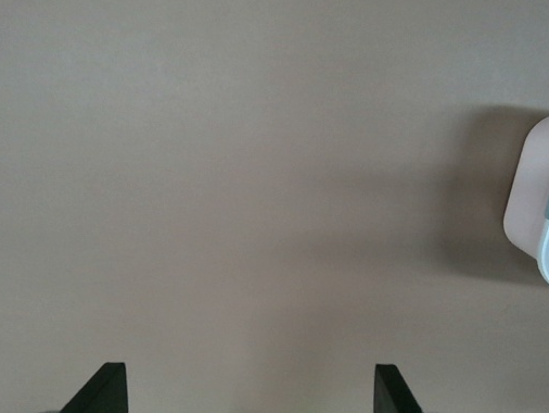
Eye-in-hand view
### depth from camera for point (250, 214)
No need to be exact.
Maybe 62 cm.

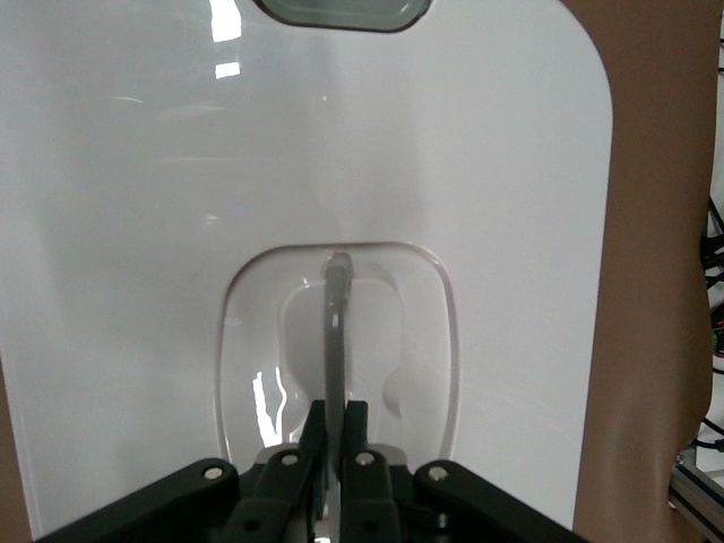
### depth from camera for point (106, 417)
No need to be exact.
Maybe 33 cm.

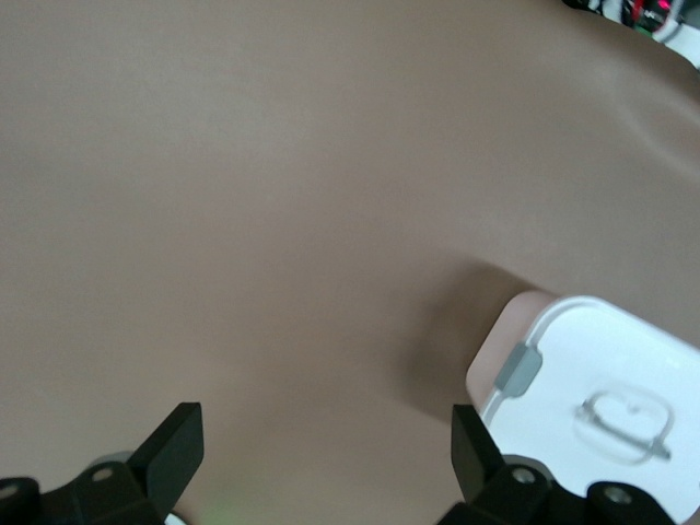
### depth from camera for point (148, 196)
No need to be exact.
Maybe 59 cm.

